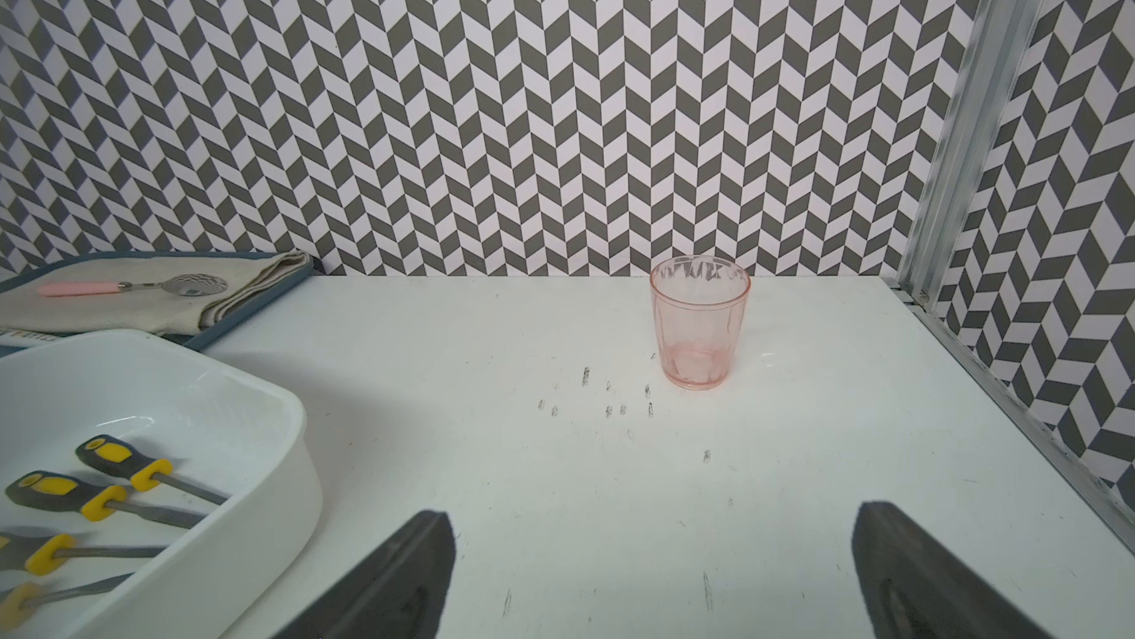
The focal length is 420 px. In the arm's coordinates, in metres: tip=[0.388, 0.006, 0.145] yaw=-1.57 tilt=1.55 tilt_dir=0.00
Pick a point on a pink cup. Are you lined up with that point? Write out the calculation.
Pink cup: pixel (702, 358)
Spot straight below the gripper: below the picture
Gap right in the picture ≈ 0.056 m
Gap up in the picture ≈ 0.190 m
Picture right, in the arm's axes = (cos(yaw), sin(yaw)) = (cos(-1.57), sin(-1.57)) = (0.001, -1.000)
Picture up, in the arm's axes = (-sin(yaw), cos(yaw)) = (1.000, 0.001)
Move = gap right × picture right + gap up × picture up = 0.056 × (0.001, -1.000) + 0.190 × (1.000, 0.001) = (0.190, -0.056) m
Target = tip + move = (0.388, 0.006) + (0.190, -0.056) = (0.578, -0.050) m
Distance to move = √(0.190² + (-0.056)²) = 0.198 m
Lined up (within 0.02 m)? 0.198 ≥ 0.02, so no
